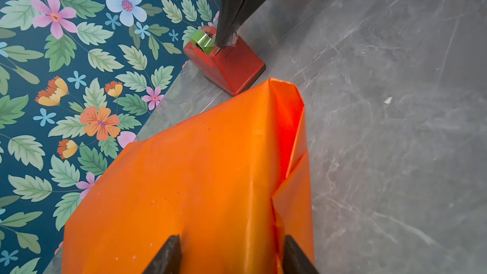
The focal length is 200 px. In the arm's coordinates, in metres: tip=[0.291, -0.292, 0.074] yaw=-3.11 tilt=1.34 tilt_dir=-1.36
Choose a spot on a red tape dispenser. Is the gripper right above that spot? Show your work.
Red tape dispenser: at (233, 71)
Where the gripper would land: (230, 248)
Offset right in the image ≈ -0.011 m
Offset up in the image ≈ 0.212 m
Image right, in the arm's axes = (cos(yaw), sin(yaw)) = (cos(-3.11), sin(-3.11)) = (-1.000, -0.032)
Image up, in the arm's axes = (-sin(yaw), cos(yaw)) = (0.032, -1.000)
Move = offset right · image right + offset up · image up = -0.011 · (-1.000, -0.032) + 0.212 · (0.032, -1.000) = (0.018, -0.212) m
New position = tip + move = (0.291, -0.292) + (0.018, -0.212) = (0.309, -0.504) m
Length of the move = √(0.018² + (-0.212)²) = 0.213 m
Lined up (within 0.02 m)? 0.213 ≥ 0.02, so no
